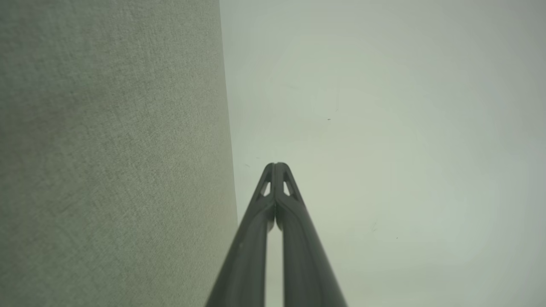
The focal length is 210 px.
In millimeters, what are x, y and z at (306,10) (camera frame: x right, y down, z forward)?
(78, -300, 445)

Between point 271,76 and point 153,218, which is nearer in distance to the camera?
point 153,218

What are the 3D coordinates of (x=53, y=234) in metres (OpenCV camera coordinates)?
(-0.104, 0.042, 0.094)

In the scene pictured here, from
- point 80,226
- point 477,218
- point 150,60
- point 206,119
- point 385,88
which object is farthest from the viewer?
point 477,218

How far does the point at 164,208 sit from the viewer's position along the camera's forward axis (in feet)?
0.576

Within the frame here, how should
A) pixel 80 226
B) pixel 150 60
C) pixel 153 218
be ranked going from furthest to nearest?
1. pixel 153 218
2. pixel 150 60
3. pixel 80 226

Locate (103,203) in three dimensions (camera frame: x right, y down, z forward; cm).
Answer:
(-9.7, 3.2, 11.7)

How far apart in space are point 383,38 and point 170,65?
0.478m

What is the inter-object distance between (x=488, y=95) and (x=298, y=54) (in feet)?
1.535

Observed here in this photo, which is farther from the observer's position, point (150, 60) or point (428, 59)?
point (428, 59)

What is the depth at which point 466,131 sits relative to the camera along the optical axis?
1.699ft

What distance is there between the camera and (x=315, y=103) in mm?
547

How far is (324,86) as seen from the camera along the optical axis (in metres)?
0.522

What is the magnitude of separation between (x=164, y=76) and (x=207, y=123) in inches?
3.70

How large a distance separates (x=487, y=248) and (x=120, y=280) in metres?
1.067

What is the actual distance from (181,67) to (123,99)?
7.2cm

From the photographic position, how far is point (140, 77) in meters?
0.131

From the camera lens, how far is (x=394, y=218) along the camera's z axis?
679mm

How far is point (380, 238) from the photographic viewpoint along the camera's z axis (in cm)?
73.0

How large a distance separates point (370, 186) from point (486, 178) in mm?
328

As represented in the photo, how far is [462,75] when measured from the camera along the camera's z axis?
1.511ft

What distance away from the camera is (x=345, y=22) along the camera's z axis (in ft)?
1.470
